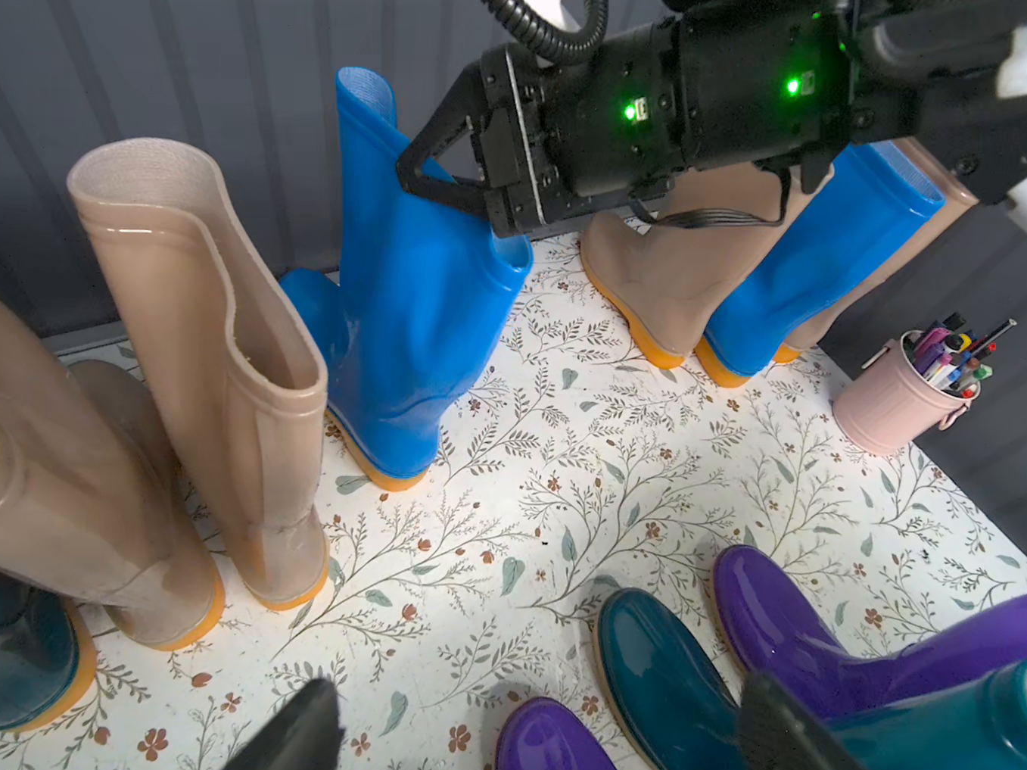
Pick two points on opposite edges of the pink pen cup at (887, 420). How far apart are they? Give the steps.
Real size ≈ 10.6 cm
Endpoints: (864, 449), (922, 379)
Apparent size = sqrt((922 - 864)^2 + (449 - 379)^2) = 91 px
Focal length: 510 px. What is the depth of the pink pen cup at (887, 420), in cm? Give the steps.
Distance from the camera = focal length * real size / apparent size = 510 * 10.6 / 91 = 59.4 cm
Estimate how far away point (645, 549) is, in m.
0.489
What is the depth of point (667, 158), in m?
0.211
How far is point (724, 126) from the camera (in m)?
0.195
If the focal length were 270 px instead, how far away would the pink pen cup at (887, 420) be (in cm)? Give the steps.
Distance from the camera = focal length * real size / apparent size = 270 * 10.6 / 91 = 31.5 cm
